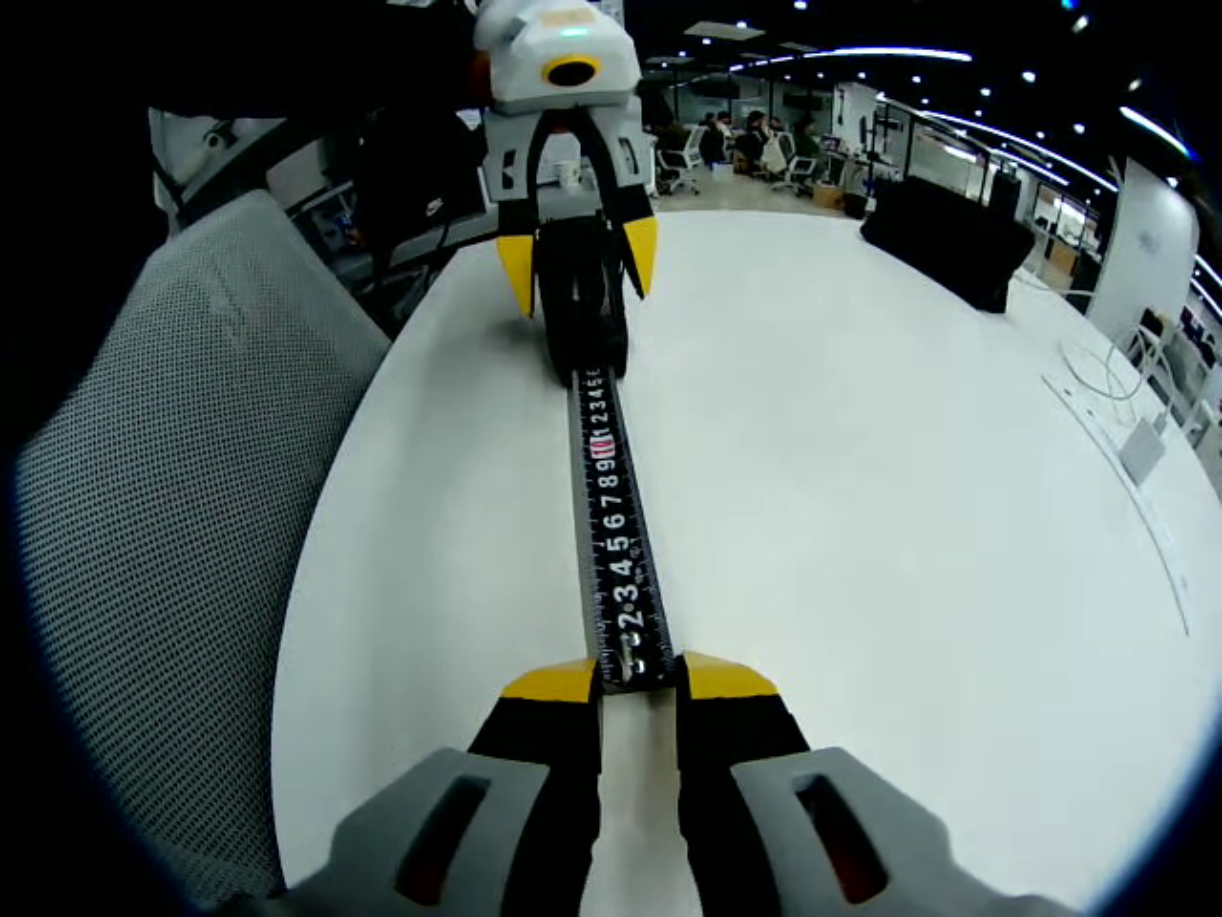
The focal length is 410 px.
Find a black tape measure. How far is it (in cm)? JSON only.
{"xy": [621, 577], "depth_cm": 13.9}
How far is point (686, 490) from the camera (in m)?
0.174
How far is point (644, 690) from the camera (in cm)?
11.3
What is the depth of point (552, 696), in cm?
7.8
